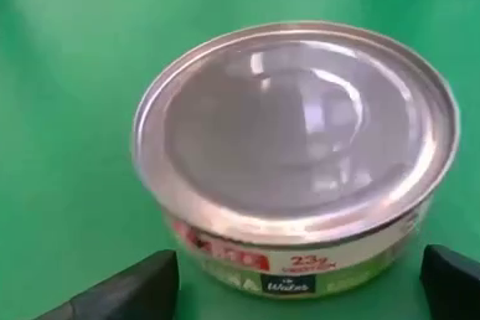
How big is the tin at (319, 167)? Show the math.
Actual size ~ 8.0 cm
Edge pixels: (155, 81), (421, 220)
Size in the image = sqrt((421 - 155)**2 + (220 - 81)**2) = 300 px
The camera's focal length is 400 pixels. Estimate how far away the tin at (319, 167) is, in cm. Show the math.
Distance = focal length * actual size / size in the image = 400 * 8.0 / 300 = 10.7 cm
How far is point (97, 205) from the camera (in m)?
0.127
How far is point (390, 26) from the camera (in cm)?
17.3
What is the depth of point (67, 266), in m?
0.114
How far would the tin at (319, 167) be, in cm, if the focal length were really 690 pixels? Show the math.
Distance = focal length * actual size / size in the image = 690 * 8.0 / 300 = 18.4 cm
